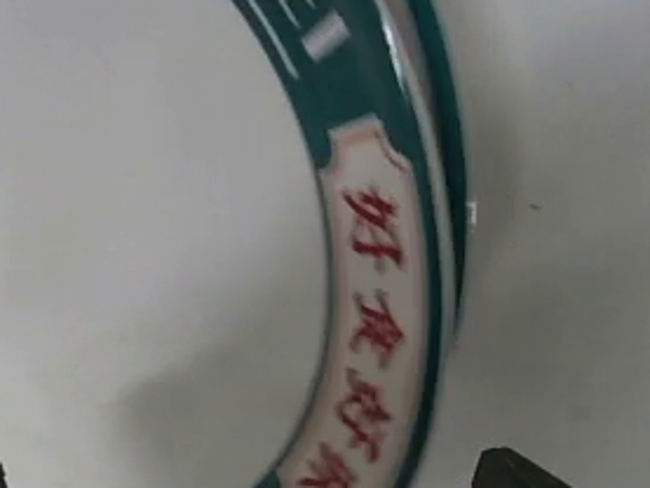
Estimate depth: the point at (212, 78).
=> 17.1 centimetres
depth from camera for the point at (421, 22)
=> 14.7 centimetres
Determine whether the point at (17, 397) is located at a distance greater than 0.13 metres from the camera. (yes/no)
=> Yes
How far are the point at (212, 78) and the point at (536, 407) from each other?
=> 8.2 centimetres
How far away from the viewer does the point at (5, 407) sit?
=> 22.0 centimetres
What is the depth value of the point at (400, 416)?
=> 14.6 centimetres
